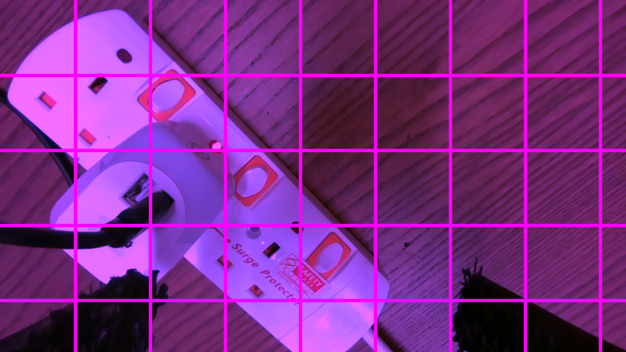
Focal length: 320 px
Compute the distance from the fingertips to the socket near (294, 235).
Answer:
About 2.5 inches.
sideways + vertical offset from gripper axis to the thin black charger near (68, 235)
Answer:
Left by 2.4 inches / up by 0.9 inches.
